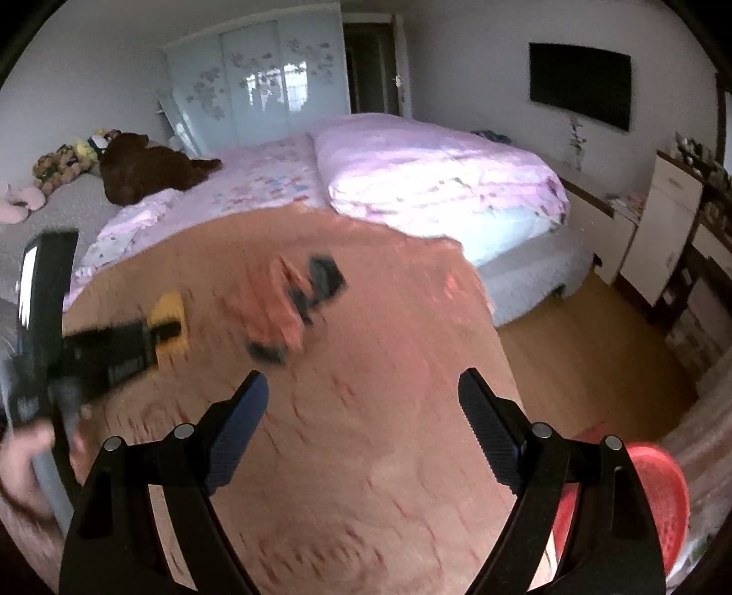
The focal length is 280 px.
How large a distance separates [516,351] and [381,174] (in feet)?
2.43

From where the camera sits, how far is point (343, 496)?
0.13m

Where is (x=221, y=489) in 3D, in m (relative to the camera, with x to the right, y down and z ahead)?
(-0.090, 0.119, 0.132)

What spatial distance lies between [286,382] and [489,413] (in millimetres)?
151

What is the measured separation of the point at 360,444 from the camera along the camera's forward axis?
0.16 meters

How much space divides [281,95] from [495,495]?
3842mm

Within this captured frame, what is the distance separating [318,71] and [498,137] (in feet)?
7.60

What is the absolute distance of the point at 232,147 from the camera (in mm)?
2920

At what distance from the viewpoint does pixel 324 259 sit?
0.576ft

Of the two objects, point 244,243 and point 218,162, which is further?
point 218,162

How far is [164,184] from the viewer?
111.6 centimetres

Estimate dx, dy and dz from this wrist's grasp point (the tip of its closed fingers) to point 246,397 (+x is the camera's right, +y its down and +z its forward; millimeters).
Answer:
(-41, -4, -43)

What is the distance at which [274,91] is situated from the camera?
262.8 cm

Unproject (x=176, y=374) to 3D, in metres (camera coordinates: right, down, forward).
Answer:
(-0.161, 0.063, 0.198)

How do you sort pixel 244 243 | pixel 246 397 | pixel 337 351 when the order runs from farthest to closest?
pixel 244 243 → pixel 337 351 → pixel 246 397

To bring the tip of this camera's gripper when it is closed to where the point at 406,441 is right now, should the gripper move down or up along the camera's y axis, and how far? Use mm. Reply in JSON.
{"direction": "down", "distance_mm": 50}

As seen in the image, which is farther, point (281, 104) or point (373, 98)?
point (373, 98)

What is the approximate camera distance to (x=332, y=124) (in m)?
1.51

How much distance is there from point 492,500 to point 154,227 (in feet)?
4.02

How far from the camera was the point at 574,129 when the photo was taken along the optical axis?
43.02 inches

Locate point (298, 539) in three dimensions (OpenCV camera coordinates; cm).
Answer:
(-3.7, 13.3, 11.3)

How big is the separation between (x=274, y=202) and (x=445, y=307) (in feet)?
2.51

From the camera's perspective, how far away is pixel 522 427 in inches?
2.78

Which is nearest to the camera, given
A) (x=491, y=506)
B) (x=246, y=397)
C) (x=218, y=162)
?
(x=246, y=397)

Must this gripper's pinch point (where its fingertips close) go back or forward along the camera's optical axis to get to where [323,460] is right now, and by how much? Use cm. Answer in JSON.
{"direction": "forward", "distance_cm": 2.2}

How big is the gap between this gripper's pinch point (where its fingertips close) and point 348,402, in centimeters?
6.2

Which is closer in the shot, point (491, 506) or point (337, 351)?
point (491, 506)
